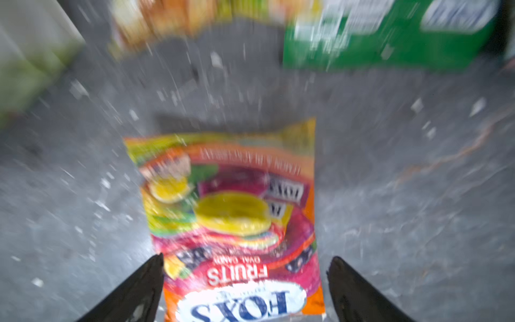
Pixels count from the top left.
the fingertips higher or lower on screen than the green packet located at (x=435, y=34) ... lower
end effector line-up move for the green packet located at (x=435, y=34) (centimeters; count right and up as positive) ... [+13.0, +10.4]
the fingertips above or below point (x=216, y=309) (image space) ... above
